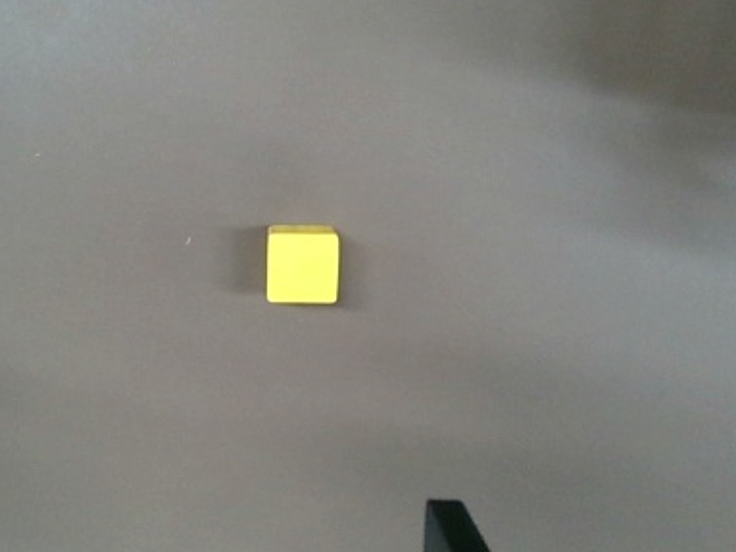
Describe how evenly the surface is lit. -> The lighting is uneven, with soft shadows and a darker patch at the top right.
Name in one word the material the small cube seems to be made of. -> Plastic
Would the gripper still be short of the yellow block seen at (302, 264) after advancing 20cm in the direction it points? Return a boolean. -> True
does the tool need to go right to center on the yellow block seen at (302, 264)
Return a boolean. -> True
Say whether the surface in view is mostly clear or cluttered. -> The surface is mostly clear.
